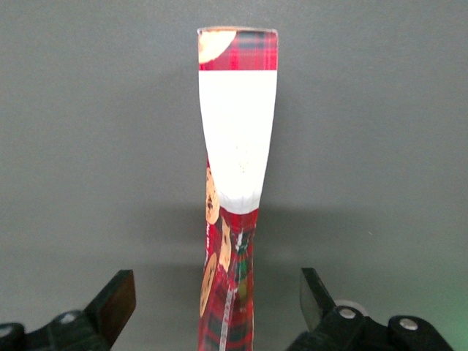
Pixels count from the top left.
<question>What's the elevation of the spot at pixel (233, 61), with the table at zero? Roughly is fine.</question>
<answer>around 0.09 meters</answer>
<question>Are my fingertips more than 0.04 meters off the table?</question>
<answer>yes</answer>
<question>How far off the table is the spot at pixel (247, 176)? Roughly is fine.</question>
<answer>around 0.09 meters</answer>
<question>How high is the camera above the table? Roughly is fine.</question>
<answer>around 0.24 meters</answer>
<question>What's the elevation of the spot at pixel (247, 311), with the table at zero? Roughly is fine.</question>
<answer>around 0.08 meters</answer>
